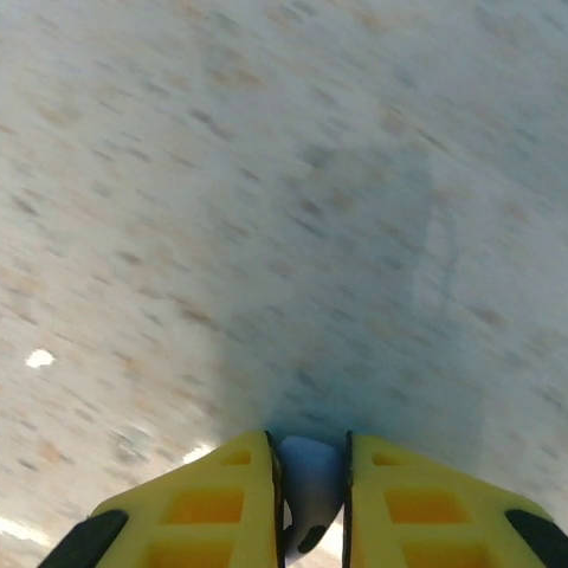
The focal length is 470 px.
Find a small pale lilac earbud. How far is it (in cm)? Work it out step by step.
Position in the image: (310, 473)
Endpoints: (309, 438), (318, 542)
Apparent span = sqrt((318 - 309)**2 + (542 - 438)**2) = 104 px
Physical span ~ 2.0 cm
Distance = focal length * physical span / apparent span = 470 * 2.0 / 104 = 9.0 cm
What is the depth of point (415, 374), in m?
0.09
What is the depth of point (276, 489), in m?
0.07
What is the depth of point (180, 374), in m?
0.10
